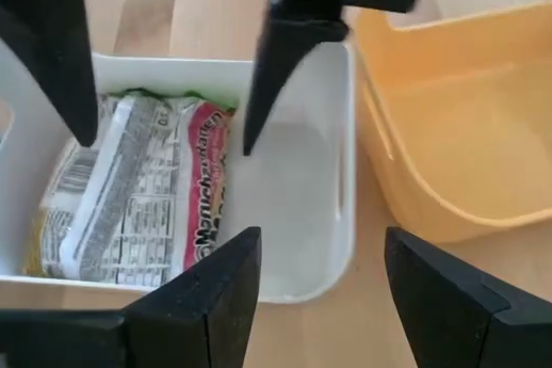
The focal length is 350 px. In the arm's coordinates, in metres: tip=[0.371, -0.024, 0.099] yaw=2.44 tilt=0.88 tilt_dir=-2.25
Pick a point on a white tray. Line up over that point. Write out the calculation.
White tray: at (290, 182)
Going straight down, the gripper lands at: (313, 302)
Offset right in the image ≈ -0.013 m
Offset up in the image ≈ 0.076 m
Image right, in the arm's axes = (cos(yaw), sin(yaw)) = (cos(2.44), sin(2.44)) = (-0.764, 0.645)
Image up, in the arm's axes = (-sin(yaw), cos(yaw)) = (-0.645, -0.764)
Move = offset right * image right + offset up * image up = -0.013 * (-0.764, 0.645) + 0.076 * (-0.645, -0.764) = (-0.039, -0.066) m
Target = tip + move = (0.371, -0.024) + (-0.039, -0.066) = (0.332, -0.090) m
Length of the move = sqrt((-0.039)^2 + (-0.066)^2) = 0.077 m
Lined up already (within 0.02 m)? 0.077 >= 0.02, so no
